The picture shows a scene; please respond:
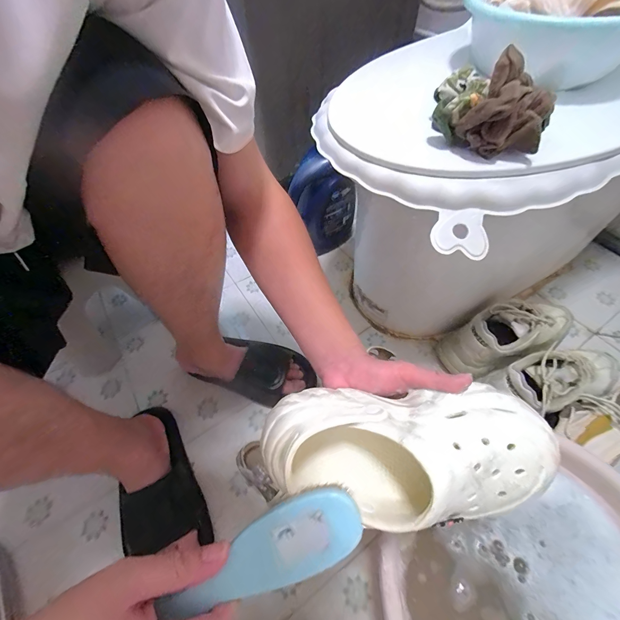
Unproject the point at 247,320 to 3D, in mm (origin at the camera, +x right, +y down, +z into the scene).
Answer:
(-146, 24, 705)

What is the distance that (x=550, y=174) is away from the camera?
30.4 cm

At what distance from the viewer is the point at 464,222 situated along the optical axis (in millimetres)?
314

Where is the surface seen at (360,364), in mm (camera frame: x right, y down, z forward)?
(55, 59, 327)

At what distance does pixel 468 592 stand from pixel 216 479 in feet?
1.269

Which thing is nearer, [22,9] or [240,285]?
[22,9]

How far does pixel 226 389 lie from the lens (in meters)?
0.611

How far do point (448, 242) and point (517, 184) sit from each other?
89 millimetres

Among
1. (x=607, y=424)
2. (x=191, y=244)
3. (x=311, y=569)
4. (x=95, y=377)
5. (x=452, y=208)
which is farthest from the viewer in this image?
(x=95, y=377)

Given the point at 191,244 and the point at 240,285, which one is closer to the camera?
the point at 191,244

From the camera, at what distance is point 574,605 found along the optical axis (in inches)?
13.88

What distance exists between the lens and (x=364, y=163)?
1.107ft

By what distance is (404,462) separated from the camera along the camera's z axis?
283 millimetres

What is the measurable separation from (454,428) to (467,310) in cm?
41.8

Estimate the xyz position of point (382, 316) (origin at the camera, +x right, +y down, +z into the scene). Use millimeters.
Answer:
(157, 14, 651)

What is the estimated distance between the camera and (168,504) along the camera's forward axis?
1.540 feet

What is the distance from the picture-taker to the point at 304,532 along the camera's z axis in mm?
212

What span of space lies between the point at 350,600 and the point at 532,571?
0.244 meters

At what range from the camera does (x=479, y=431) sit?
251 mm

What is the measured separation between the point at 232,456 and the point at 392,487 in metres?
0.351

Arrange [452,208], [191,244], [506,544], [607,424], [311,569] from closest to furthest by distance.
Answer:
[311,569] → [191,244] → [452,208] → [506,544] → [607,424]

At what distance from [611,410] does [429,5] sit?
101.5 cm

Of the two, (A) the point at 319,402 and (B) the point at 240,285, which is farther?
(B) the point at 240,285
